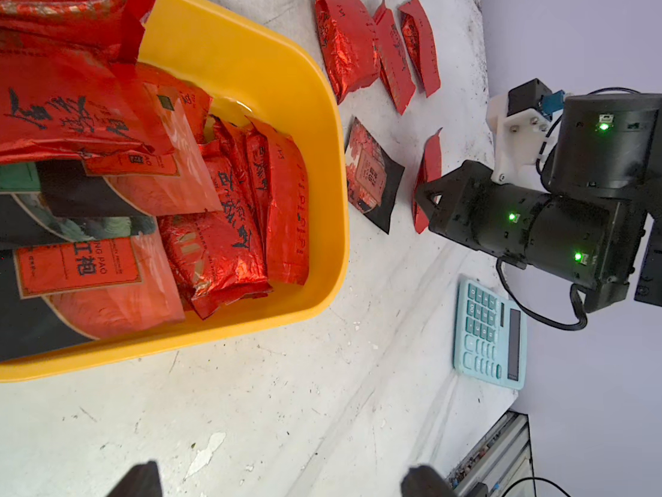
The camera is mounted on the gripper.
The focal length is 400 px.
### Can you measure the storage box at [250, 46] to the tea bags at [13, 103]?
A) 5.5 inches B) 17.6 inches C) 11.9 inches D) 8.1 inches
A) 5.5 inches

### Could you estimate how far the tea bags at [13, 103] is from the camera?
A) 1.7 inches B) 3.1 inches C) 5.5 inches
C) 5.5 inches

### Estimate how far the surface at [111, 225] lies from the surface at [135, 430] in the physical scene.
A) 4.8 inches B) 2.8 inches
A) 4.8 inches

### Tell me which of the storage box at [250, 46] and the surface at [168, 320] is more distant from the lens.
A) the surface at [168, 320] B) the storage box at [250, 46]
B) the storage box at [250, 46]

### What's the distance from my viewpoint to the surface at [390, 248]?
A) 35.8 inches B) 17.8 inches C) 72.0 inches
B) 17.8 inches

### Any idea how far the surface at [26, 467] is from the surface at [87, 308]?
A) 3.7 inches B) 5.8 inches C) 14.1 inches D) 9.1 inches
A) 3.7 inches

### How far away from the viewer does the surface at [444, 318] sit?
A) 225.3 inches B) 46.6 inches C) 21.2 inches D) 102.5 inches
C) 21.2 inches

